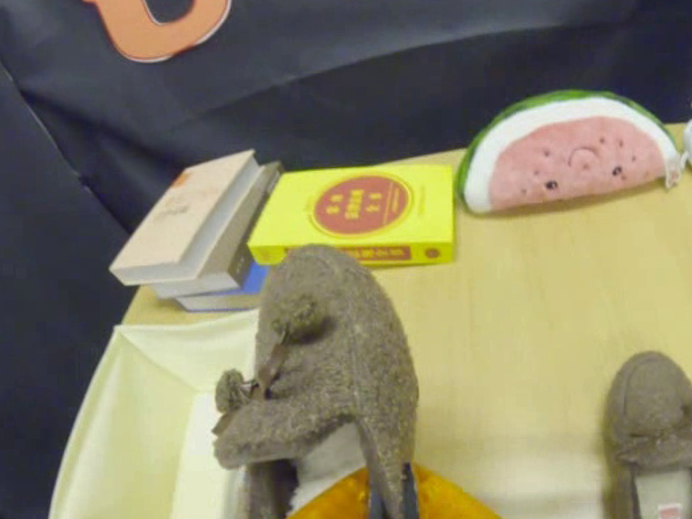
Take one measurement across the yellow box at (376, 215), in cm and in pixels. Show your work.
Real size ≈ 26.4 cm
Opposite edges: (258, 220), (455, 212)
Apparent size = √((455 − 258)² + (220 − 212)²) = 197 px
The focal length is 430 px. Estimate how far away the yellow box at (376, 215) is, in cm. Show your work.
Depth = focal length × real size / apparent size = 430 × 26.4 / 197 = 57.6 cm
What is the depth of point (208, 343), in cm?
33.6
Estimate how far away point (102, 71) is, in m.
0.645
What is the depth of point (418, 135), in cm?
81.7
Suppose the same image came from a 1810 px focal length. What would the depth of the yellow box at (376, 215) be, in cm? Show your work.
Depth = focal length × real size / apparent size = 1810 × 26.4 / 197 = 242.6 cm
